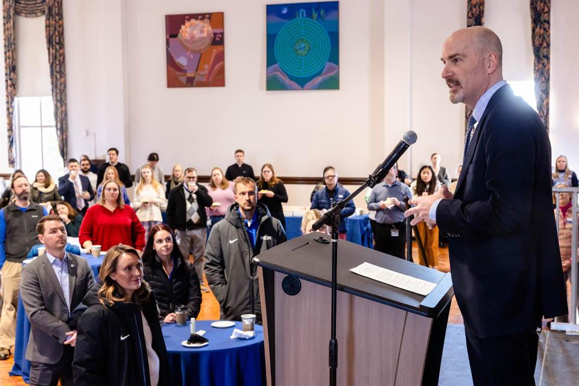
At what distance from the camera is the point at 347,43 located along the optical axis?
36.8 ft

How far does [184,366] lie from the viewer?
11.0ft

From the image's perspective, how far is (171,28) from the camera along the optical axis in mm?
12008

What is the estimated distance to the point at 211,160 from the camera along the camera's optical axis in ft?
39.5

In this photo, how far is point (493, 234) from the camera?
1.65 meters

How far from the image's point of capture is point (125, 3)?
1219 centimetres

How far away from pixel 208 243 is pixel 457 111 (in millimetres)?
7753

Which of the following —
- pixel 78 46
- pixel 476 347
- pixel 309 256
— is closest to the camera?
pixel 476 347

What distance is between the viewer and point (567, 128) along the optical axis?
34.5 ft

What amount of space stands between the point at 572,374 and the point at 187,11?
1017 centimetres

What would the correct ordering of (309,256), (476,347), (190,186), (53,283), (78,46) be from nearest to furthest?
(476,347), (309,256), (53,283), (190,186), (78,46)

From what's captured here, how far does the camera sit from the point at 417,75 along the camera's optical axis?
11.0 meters

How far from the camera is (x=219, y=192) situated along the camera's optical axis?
871cm

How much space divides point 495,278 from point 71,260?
10.4ft

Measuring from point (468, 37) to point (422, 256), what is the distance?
6.22m

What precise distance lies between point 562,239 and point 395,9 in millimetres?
6782

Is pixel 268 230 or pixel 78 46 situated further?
pixel 78 46

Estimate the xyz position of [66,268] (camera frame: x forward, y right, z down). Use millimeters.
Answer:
(4062, -1484, 503)

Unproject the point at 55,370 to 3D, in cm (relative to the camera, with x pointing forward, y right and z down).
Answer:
(379, -145, 110)

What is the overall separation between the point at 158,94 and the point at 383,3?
4.69m

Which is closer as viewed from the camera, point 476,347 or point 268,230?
point 476,347

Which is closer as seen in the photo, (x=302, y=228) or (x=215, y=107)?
(x=302, y=228)

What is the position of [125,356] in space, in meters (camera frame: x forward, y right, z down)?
(3.06, -0.82, 0.82)
